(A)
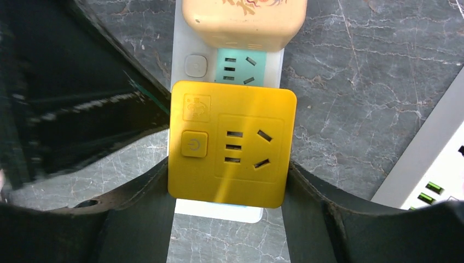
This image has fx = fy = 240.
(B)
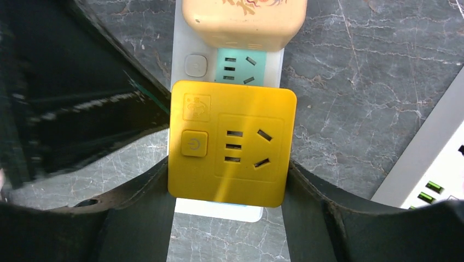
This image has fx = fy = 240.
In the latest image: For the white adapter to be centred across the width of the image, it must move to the left.
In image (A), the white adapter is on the right.
